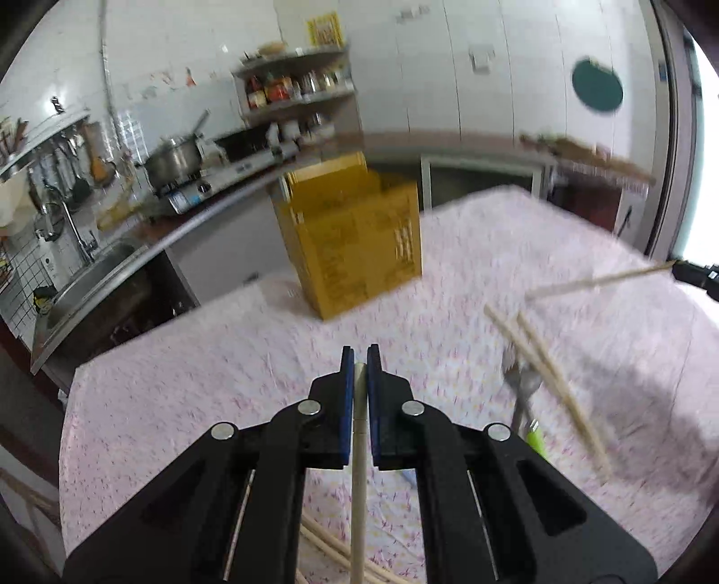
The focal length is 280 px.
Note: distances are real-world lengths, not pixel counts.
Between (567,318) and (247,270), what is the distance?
1.145 metres

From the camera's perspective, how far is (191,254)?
850 millimetres

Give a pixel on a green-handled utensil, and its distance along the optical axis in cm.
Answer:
(537,438), 16.9 cm

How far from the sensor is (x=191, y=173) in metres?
0.886

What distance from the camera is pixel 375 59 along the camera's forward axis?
51.37 inches

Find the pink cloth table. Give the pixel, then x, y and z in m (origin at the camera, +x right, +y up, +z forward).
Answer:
(225, 382), at (-0.149, -0.107, 0.271)

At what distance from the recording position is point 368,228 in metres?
0.301

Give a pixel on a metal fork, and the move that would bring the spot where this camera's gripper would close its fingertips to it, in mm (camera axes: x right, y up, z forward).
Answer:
[521, 387], offset (155, -61, 89)

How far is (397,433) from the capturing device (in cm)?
6.8

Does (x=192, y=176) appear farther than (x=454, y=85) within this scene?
No

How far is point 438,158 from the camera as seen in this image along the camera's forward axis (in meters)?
1.051

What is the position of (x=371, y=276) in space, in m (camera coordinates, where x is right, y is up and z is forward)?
(0.015, 0.013, 0.337)

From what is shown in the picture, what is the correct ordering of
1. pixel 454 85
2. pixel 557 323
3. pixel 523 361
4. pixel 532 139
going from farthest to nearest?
pixel 454 85 > pixel 532 139 > pixel 557 323 > pixel 523 361

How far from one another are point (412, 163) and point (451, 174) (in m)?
0.178

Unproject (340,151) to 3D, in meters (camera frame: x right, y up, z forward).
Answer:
(-0.089, 0.656, 1.228)

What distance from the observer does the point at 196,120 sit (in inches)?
44.61

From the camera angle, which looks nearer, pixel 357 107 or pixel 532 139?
pixel 532 139

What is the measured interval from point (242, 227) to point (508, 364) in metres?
1.083

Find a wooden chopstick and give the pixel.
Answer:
[358,472]

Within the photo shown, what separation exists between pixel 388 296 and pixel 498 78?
61.49 inches

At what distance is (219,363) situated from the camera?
0.294 m
